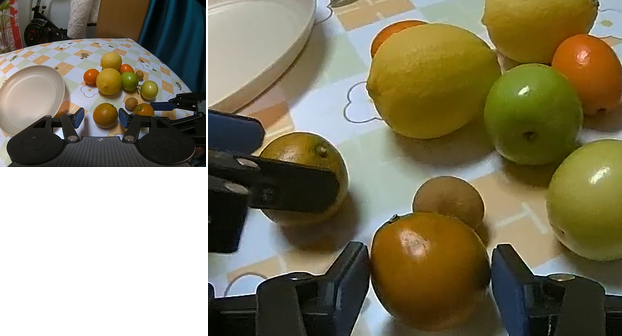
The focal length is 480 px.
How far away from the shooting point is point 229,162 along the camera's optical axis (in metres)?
0.147

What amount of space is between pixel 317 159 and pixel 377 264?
0.078 metres

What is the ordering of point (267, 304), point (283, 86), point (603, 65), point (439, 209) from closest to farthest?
point (267, 304), point (439, 209), point (603, 65), point (283, 86)

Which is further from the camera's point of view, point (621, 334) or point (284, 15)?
point (284, 15)

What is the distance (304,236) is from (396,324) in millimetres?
65

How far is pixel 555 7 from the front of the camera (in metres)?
0.238

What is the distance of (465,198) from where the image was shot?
0.637 feet

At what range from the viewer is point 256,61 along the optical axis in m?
0.317

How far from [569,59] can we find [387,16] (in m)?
0.160

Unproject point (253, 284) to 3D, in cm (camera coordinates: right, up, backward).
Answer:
(-7.4, -5.4, -20.7)

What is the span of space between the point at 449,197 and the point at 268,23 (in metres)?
0.234

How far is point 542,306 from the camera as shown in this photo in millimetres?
99

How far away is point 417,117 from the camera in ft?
0.725

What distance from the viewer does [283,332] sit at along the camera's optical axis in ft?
0.254

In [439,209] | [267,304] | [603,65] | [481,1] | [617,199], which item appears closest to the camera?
[267,304]

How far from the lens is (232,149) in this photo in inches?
8.79

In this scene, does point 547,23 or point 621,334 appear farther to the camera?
point 547,23

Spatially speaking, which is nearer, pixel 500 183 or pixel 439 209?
pixel 439 209

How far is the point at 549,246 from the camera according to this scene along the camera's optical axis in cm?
19.7

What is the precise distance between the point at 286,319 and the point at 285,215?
12.7cm

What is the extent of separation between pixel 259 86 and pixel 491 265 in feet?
0.646

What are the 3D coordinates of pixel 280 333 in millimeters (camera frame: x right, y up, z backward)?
(-23, -29, -77)

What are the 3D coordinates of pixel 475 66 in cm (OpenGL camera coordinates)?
(2.8, 4.8, -22.0)
